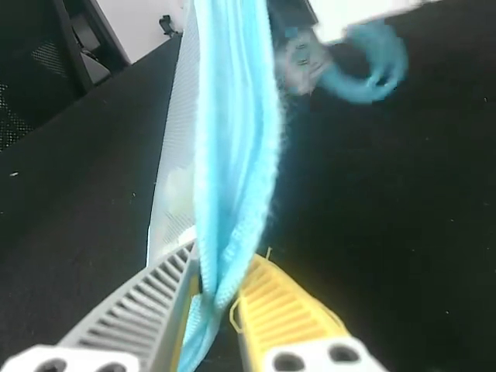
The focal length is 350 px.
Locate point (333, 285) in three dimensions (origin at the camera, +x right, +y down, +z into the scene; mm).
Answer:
(65, 76, 264)

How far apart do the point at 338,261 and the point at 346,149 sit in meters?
0.116

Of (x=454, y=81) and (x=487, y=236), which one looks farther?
(x=454, y=81)

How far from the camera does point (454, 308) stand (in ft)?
0.733

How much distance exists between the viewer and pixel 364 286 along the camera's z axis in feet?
0.837

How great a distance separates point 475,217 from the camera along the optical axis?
0.250m

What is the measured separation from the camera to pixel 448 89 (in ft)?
1.077

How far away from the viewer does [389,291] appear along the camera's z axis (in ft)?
0.809

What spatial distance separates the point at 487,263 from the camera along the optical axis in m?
0.230

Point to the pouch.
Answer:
(232, 154)

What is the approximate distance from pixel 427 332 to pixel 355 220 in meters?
0.096

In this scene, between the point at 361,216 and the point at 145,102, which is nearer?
the point at 361,216

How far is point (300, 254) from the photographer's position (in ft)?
0.957

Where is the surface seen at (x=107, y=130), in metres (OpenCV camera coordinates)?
(-0.197, -0.075, 0.493)

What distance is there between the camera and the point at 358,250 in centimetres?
27.3

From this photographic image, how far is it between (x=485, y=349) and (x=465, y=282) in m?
0.041

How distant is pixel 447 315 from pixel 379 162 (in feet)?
0.450

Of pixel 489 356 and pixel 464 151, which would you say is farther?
pixel 464 151
